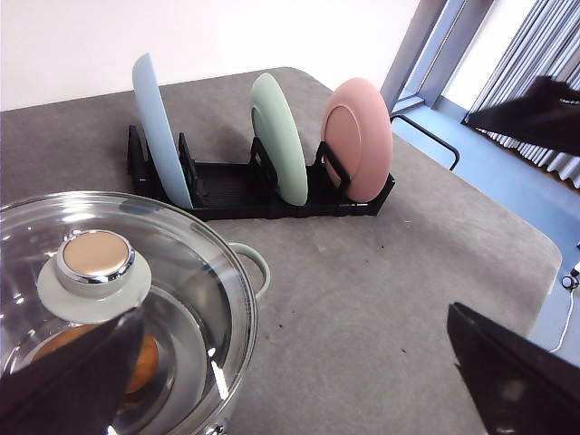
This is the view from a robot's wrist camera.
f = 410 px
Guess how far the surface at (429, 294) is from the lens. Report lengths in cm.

Close to 63.9 centimeters.

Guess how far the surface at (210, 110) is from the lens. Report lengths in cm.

Close to 84.5 centimeters.

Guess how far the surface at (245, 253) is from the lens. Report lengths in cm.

Close to 41.7 centimeters.

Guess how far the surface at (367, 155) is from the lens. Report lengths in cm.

Close to 61.5 centimeters.

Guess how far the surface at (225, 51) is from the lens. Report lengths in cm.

Close to 94.4 centimeters.

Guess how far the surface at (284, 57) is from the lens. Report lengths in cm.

Close to 112.5 centimeters.

